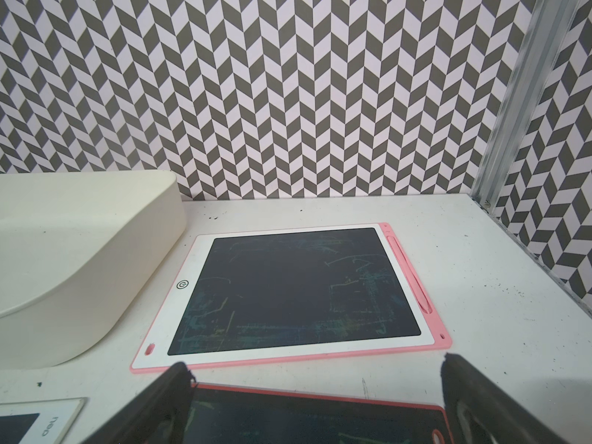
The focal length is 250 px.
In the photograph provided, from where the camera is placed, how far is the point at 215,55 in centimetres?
38.4

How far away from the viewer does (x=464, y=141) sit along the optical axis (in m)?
0.435

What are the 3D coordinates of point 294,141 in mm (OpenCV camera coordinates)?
(-2, -132, 443)

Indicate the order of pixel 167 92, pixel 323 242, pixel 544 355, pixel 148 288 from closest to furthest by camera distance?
pixel 544 355
pixel 148 288
pixel 323 242
pixel 167 92

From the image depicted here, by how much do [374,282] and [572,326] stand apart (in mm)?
184

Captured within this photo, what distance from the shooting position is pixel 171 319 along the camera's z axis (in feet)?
0.832

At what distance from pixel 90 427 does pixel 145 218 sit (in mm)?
177

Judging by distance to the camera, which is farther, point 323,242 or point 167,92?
point 167,92

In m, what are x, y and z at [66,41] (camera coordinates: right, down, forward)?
(-0.348, -0.254, 0.377)

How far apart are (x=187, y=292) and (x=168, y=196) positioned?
0.122m

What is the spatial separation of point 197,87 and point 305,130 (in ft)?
0.614

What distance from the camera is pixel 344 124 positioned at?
0.428 metres

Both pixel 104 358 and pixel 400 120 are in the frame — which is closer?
pixel 104 358

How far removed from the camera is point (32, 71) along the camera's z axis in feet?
1.308

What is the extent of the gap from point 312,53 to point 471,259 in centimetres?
35.0

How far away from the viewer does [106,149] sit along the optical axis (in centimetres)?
45.9

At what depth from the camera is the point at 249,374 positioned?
0.207 m

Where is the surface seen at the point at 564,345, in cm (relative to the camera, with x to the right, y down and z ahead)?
(24.3, 10.4, 22.5)

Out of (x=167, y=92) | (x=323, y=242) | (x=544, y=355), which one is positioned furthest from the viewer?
(x=167, y=92)

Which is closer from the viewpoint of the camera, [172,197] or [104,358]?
[104,358]

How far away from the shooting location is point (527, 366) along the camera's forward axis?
0.210 metres

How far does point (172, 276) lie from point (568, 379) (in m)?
0.390

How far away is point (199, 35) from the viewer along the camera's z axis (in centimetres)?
37.2
